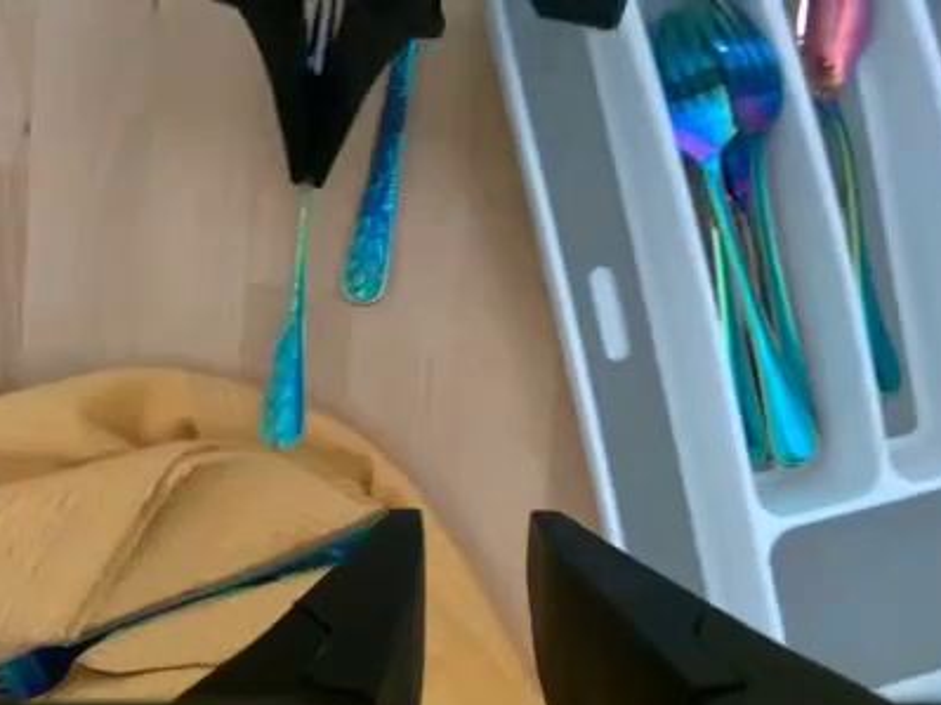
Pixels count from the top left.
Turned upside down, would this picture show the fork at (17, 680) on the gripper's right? yes
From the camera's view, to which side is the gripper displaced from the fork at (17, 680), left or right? right
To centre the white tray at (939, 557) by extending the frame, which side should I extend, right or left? right
